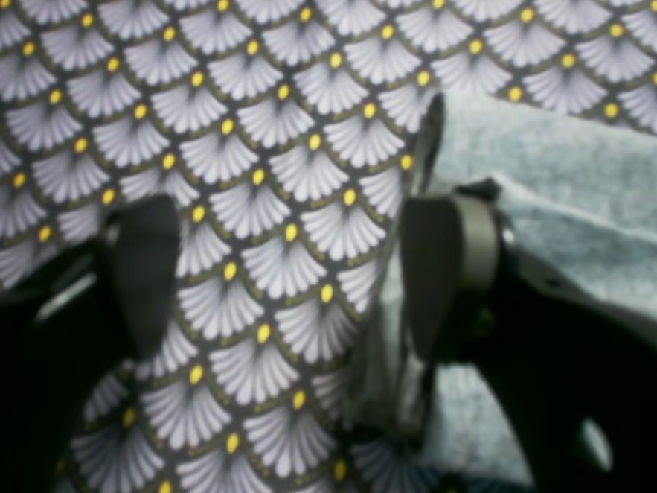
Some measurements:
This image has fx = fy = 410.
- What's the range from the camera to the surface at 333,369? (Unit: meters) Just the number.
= 0.149
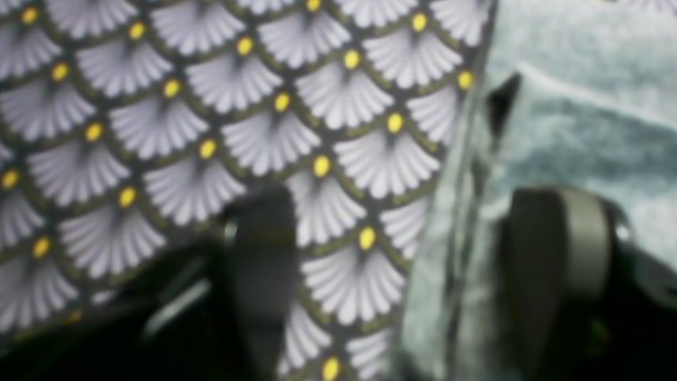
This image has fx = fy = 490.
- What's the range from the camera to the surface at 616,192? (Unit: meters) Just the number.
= 0.121
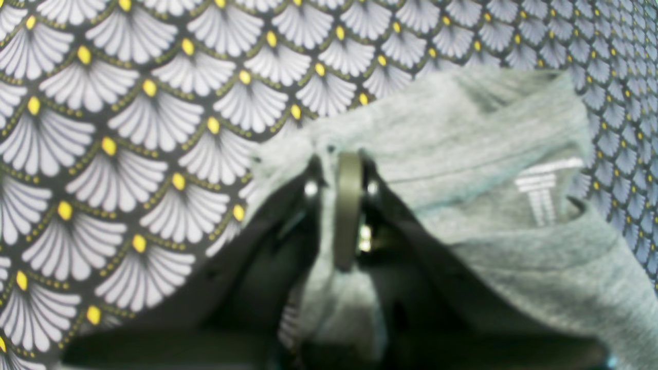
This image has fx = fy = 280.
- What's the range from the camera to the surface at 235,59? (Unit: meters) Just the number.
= 0.125
